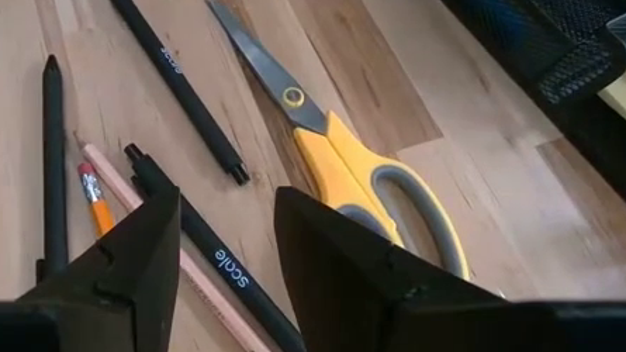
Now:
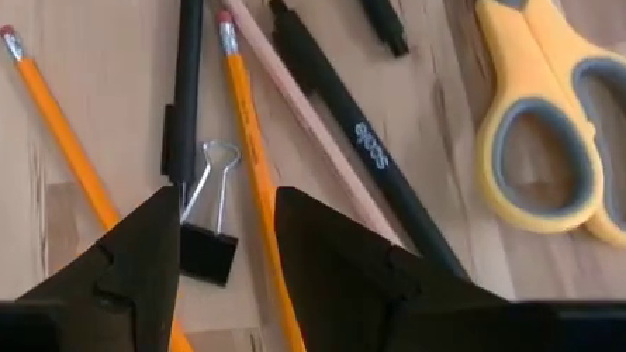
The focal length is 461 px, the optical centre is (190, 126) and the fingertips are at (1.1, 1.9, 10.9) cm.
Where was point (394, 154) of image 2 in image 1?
[252, 271]
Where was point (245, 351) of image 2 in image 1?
out of view
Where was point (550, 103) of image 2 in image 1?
[360, 206]
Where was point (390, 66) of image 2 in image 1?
[236, 194]
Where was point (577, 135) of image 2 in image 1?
[383, 229]
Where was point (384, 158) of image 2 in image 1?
[244, 277]
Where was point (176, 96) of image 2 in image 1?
[46, 250]
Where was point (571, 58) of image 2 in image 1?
[368, 168]
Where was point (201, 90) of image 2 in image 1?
[71, 240]
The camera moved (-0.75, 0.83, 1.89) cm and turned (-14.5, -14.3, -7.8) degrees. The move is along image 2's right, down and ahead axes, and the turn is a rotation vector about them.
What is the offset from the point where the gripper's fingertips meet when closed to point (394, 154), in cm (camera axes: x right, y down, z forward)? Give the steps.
Same point in image 1: (252, 271)
Lens distortion: small
Without the rotation = (252, 271) rotated by (14.5, 14.3, 7.8) degrees = (357, 170)
Disparity in x = 357 − 394 = -37 px
Pixels from centre = 357 − 190 = 167 px
Depth = (focal length × move right − pixels from centre × move ahead) / disparity = (461 × (-0.75) − 167 × 1.89) / (-37) = (-345.75 − 315.63) / (-37) = -661.38 / (-37) = 17.9 cm
Right of the camera = (x − centre x) × depth / focal length = (394 − 190) × 17.9 / 461 = 7.9 cm
Down from the camera = (y − centre y) × depth / focal length = (154 − 126) × 17.9 / 461 = 1.1 cm
Offset = (right, down, depth) − fingertips = (7.9, 1.1, 17.9) − (1.1, 1.9, 10.9) = (6.8, -0.8, 7.0) cm
Between the fingers? no
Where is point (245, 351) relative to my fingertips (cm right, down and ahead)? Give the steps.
Same point in image 1: out of view, so can't triangulate
Depth ≈ 16.6 cm
Right of the camera = (x − centre x) × depth / focal length = (245 − 190) × 16.6 / 461 = 2.0 cm
Down from the camera = (y − centre y) × depth / focal length = (351 − 126) × 16.6 / 461 = 8.1 cm
Offset = (right, down, depth) − fingertips = (2.0, 8.1, 16.6) − (1.1, 1.9, 10.9) = (0.9, 6.2, 5.7) cm
Between the fingers? no
